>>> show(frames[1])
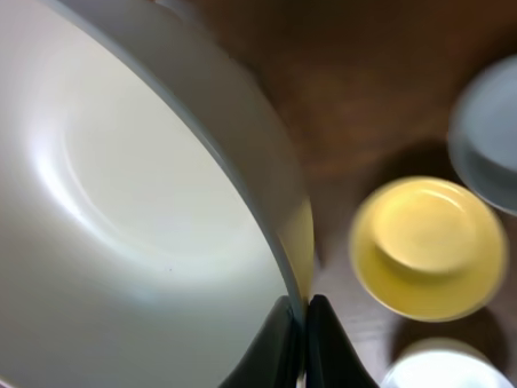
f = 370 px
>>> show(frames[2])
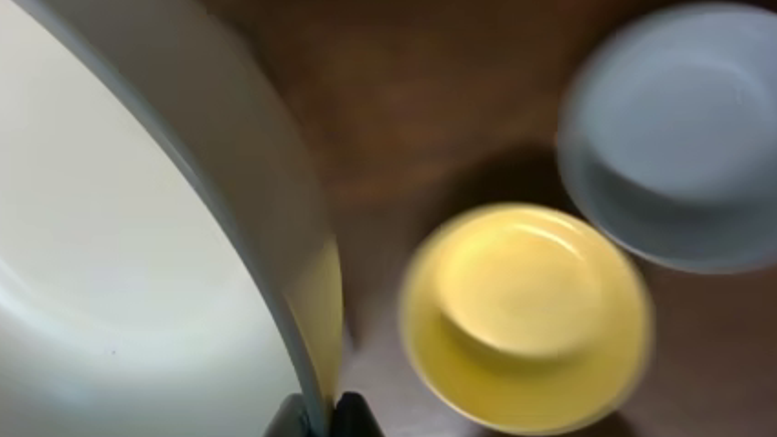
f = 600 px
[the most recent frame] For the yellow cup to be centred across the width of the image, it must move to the left.
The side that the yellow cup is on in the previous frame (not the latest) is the right.
